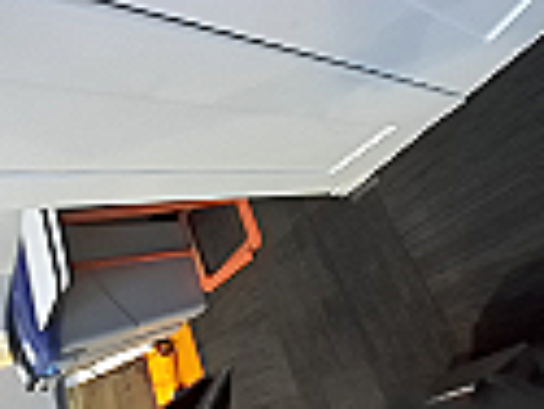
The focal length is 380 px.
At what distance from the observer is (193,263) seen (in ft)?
5.809

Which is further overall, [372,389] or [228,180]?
[372,389]

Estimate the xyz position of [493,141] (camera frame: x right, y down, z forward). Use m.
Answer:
(0.470, -0.134, 0.785)

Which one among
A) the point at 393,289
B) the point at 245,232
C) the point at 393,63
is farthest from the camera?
the point at 245,232

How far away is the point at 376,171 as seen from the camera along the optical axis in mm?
1027

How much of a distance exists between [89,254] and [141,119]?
1240 mm

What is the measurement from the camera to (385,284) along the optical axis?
1007 millimetres

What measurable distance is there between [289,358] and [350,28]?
1168 millimetres

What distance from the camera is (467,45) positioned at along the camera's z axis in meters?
0.590

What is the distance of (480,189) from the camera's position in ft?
2.660

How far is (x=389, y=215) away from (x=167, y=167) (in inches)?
24.40

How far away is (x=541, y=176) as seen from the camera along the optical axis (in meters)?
0.716

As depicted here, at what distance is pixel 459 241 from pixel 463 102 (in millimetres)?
314

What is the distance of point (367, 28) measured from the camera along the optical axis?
1.566 feet

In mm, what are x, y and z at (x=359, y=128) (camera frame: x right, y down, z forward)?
(168, -146, 726)

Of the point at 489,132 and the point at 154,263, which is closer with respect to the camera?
the point at 489,132

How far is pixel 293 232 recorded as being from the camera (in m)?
1.296

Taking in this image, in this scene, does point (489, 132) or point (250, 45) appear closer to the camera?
point (250, 45)

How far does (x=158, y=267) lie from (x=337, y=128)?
1221 mm

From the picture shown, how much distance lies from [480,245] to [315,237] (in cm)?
50.9

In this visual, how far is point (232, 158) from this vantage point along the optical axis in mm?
672

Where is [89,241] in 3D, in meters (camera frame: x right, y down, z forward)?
(-0.743, 0.151, 1.572)

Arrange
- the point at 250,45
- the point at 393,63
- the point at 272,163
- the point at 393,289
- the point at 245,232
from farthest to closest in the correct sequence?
the point at 245,232 → the point at 393,289 → the point at 272,163 → the point at 393,63 → the point at 250,45
